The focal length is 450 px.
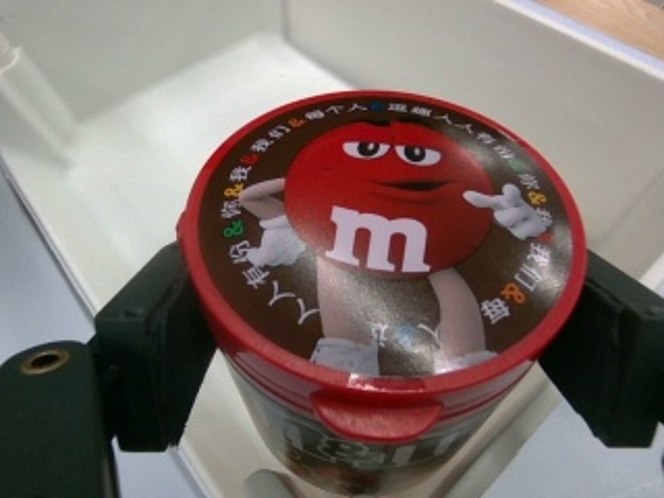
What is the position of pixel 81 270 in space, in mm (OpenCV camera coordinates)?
(-110, 10, 201)

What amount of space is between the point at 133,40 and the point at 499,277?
11.02 inches

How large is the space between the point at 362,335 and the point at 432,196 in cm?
2.9

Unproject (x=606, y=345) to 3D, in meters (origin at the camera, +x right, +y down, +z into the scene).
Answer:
(0.044, 0.016, 0.071)

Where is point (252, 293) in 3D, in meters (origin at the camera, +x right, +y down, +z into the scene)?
(-0.012, 0.006, 0.066)

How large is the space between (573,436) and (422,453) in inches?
5.00

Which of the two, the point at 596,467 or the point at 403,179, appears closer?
the point at 403,179

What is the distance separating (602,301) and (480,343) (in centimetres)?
2.6

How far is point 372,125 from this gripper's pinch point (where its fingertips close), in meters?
0.039

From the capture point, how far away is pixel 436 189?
7.8 centimetres

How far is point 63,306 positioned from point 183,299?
18.1 cm

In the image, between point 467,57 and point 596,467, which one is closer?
point 596,467

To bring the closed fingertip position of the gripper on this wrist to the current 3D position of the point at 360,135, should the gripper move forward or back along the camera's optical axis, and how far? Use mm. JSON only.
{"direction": "back", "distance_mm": 26}

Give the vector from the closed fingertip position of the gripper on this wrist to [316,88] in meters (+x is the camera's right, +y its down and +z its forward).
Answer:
(-0.022, -0.112, 0.184)

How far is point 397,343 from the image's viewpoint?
6.2cm

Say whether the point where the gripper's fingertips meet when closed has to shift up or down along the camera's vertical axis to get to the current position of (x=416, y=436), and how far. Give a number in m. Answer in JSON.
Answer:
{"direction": "down", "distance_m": 0.019}

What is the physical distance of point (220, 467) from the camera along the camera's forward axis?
0.545 feet

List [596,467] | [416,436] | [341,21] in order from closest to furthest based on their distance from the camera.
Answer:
[416,436]
[596,467]
[341,21]

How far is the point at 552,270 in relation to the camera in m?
0.070

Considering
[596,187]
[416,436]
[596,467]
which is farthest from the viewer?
[596,187]

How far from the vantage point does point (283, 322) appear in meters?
0.064

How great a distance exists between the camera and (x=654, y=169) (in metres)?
0.176

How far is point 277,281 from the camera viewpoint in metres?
0.067

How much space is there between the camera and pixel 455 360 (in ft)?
0.201

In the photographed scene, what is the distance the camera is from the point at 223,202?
76 millimetres
